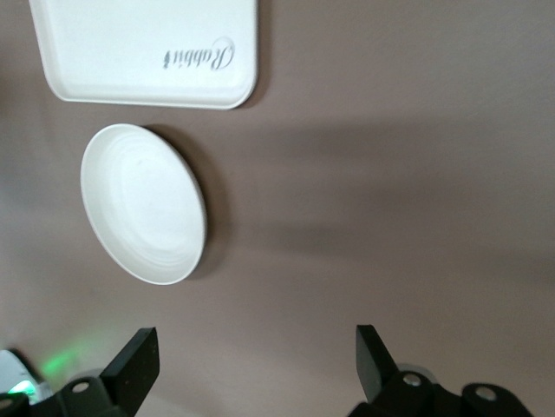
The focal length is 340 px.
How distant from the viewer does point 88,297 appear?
0.57 m

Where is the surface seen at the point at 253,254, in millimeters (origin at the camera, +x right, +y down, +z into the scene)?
(-29, 50, 372)

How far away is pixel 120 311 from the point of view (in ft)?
1.76

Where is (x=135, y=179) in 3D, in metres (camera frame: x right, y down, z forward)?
(-0.179, -0.038, 0.417)

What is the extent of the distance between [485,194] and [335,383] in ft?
0.85

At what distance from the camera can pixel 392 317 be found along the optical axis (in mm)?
317

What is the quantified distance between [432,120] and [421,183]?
50 mm

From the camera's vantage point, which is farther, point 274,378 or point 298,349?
point 274,378

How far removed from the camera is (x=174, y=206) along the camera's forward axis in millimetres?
400

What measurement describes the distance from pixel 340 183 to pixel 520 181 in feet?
0.44

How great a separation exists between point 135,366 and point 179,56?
30.0 cm

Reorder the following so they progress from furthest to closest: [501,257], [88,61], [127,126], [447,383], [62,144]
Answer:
[62,144] → [88,61] → [127,126] → [447,383] → [501,257]

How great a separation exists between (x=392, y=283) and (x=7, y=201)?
66.4 centimetres

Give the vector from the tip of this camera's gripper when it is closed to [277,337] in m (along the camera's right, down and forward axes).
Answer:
(0.009, 0.090, 0.230)

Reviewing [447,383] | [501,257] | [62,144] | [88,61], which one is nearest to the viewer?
[501,257]

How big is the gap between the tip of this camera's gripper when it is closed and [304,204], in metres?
0.18

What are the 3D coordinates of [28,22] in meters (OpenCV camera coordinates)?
(-0.317, -0.236, 0.421)

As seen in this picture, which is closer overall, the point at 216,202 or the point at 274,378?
the point at 216,202

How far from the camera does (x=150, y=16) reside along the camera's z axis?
33.4 cm

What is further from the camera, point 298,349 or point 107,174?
point 107,174

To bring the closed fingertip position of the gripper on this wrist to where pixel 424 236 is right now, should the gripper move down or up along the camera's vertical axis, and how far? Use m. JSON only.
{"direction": "up", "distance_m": 0.037}

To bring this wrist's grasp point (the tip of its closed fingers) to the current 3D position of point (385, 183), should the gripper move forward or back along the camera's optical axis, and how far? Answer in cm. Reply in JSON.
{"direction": "forward", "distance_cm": 11.8}

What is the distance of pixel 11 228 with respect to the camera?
0.62 m

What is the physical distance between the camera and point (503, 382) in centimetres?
28.6

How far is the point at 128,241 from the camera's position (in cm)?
45.3

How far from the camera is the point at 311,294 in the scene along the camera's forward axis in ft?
1.16

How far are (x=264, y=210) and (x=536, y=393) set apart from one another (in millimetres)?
283
